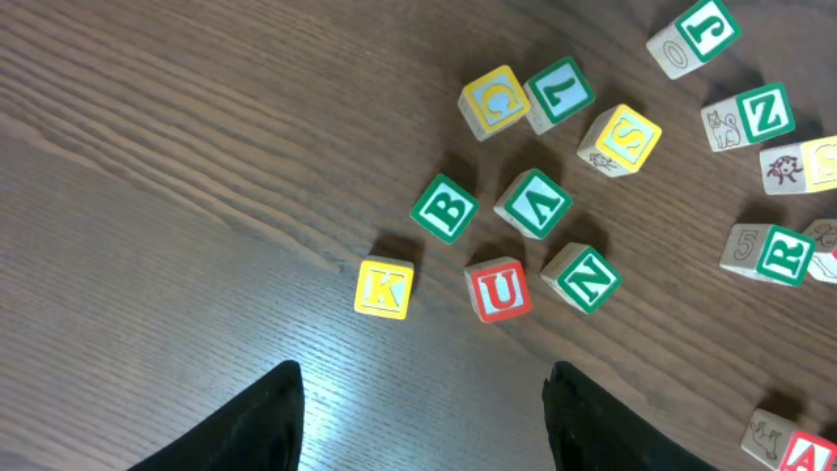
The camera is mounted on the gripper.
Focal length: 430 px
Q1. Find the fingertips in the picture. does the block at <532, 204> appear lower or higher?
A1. higher

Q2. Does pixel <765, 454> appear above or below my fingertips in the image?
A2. below

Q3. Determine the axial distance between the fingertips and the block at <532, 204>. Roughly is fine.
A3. 15 centimeters

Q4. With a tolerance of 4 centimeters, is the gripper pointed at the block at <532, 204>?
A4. no

